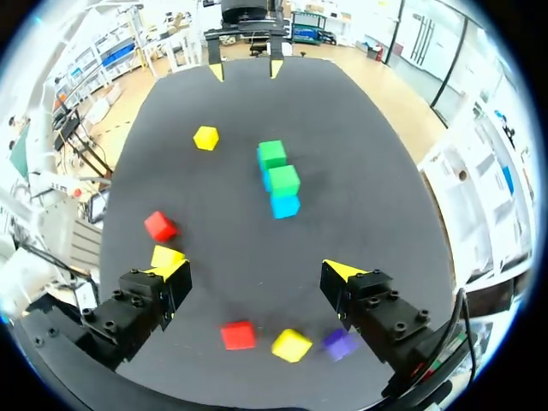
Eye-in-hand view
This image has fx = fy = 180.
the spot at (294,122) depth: 13 inches
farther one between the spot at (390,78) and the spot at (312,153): the spot at (390,78)
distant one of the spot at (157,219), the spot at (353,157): the spot at (353,157)
